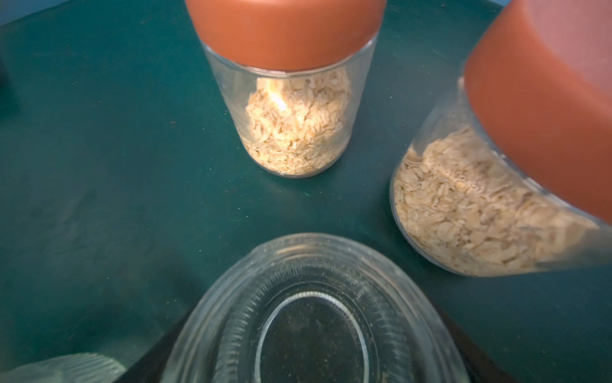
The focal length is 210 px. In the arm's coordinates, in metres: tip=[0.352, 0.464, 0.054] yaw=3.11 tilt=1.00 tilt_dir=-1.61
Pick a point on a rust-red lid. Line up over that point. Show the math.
Rust-red lid: pixel (277, 35)
Going straight down, the gripper lands at: (306, 304)
Error right in the image ≈ -0.012 m
Error up in the image ≈ 0.071 m
Image right, in the arm's axes = (cos(yaw), sin(yaw)) = (cos(3.11), sin(3.11)) = (-1.000, 0.032)
Image up, in the arm's axes = (-sin(yaw), cos(yaw)) = (-0.032, -1.000)
Move = error right * image right + error up * image up = -0.012 * (-1.000, 0.032) + 0.071 * (-0.032, -1.000) = (0.010, -0.071) m
Goal = tip + move = (0.352, 0.464) + (0.010, -0.071) = (0.362, 0.393) m
Length of the move = sqrt(0.010^2 + (-0.071)^2) = 0.072 m
Already lined up (within 0.02 m)? 0.072 >= 0.02, so no
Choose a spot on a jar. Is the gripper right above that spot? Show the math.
Jar: pixel (502, 178)
Going straight down, the gripper lands at: (306, 304)
Error right in the image ≈ 0.059 m
Error up in the image ≈ 0.031 m
Image right, in the arm's axes = (cos(yaw), sin(yaw)) = (cos(3.11), sin(3.11)) = (-1.000, 0.032)
Image up, in the arm's axes = (-sin(yaw), cos(yaw)) = (-0.032, -1.000)
Move = error right * image right + error up * image up = 0.059 * (-1.000, 0.032) + 0.031 * (-0.032, -1.000) = (-0.060, -0.029) m
Goal = tip + move = (0.352, 0.464) + (-0.060, -0.029) = (0.292, 0.435) m
Length of the move = sqrt((-0.060)^2 + (-0.029)^2) = 0.067 m
Lined up (within 0.02 m)? 0.067 >= 0.02, so no
